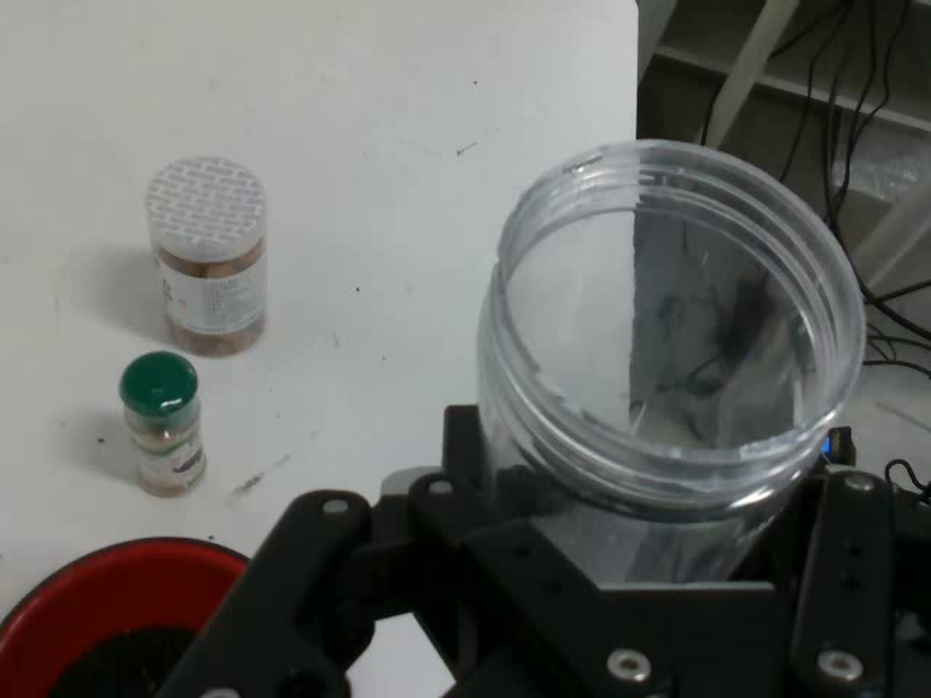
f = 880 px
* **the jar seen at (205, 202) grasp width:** 5.9 cm
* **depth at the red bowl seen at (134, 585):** 45.2 cm
